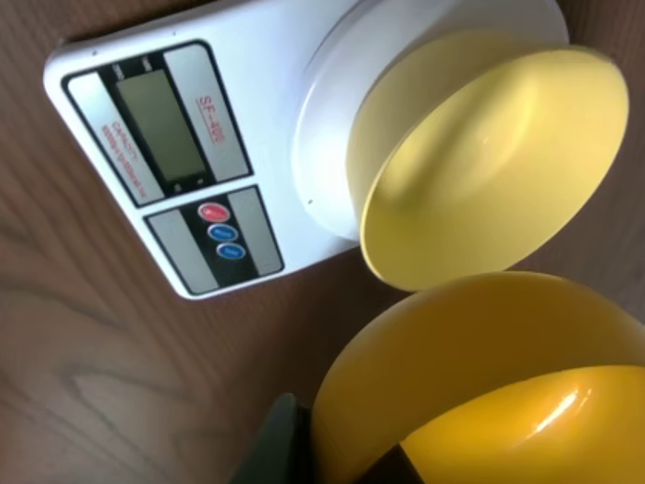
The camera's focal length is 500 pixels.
(1) Could you estimate how far the point at (245,433) is from the camera? Use a full sentence.
Solution: By my estimate, the point at (245,433) is 464 mm from the camera.
(2) Which of the two, the point at (65,144) or the point at (628,34), is further from the camera? Use a full sentence.
Solution: In terms of distance to the camera, between the point at (65,144) and the point at (628,34) the larger belongs to the point at (628,34).
(3) Of the point at (293,327) and the point at (211,210), which has the smaller depth? Use a full sentence.
Solution: Between the point at (293,327) and the point at (211,210), the one closer to the camera is the point at (211,210).
(4) Estimate depth: the point at (182,28). Use a full sentence.
Solution: The distance from the camera to the point at (182,28) comes out to 174 mm.
(5) Could you work out the distance between the point at (182,28) and the point at (628,34)? Use a full sentence.
Solution: Measured point to point, the point at (182,28) and the point at (628,34) are 250 mm apart.
(6) depth of the point at (265,256)
Use a full sentence.
Solution: The distance between the lens and the point at (265,256) is 273 mm.
(7) how far is it the point at (265,256) to the point at (245,433)
Use a full sentence.
Solution: The real-world distance between the point at (265,256) and the point at (245,433) is approximately 259 mm.
